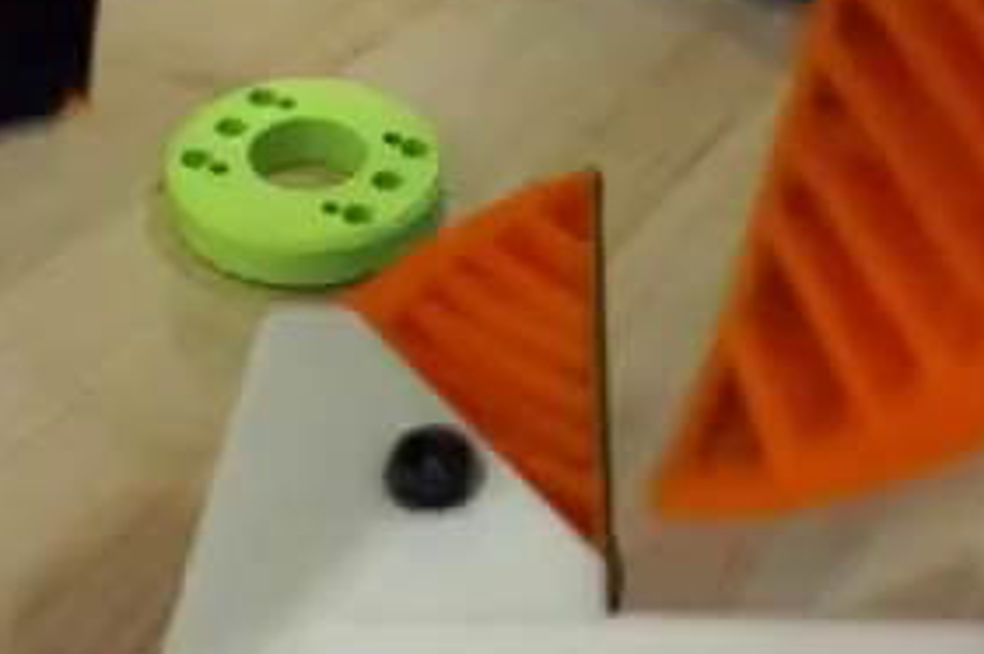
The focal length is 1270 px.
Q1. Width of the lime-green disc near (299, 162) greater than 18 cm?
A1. no

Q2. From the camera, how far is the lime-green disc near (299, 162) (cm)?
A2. 43.6 cm

